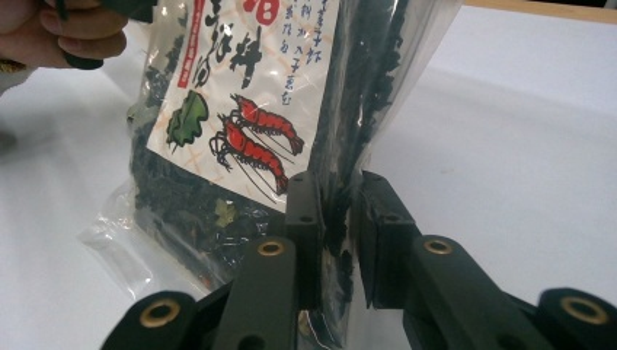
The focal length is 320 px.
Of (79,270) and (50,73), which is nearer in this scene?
(79,270)

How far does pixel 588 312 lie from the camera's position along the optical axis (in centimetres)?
5.2

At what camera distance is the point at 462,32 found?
31.9 centimetres

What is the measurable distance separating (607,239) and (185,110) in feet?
0.701

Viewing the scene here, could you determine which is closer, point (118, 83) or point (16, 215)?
point (16, 215)

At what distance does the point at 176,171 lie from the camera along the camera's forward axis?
0.160 metres

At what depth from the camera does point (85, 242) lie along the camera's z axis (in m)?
0.196

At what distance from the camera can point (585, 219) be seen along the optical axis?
157 millimetres

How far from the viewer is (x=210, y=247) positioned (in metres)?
0.141

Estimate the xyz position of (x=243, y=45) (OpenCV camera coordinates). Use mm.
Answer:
(-29, -57, 141)

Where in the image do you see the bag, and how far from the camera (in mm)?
(240,137), 136 mm

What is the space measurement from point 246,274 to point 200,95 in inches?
4.66

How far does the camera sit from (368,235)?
3.19 inches

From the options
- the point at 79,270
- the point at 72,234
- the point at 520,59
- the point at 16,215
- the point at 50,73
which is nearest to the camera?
the point at 79,270

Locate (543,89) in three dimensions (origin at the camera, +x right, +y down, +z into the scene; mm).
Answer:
(176, -64, 235)

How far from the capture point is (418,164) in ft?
0.656

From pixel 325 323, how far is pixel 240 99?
95 mm

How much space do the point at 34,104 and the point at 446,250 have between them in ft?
1.477
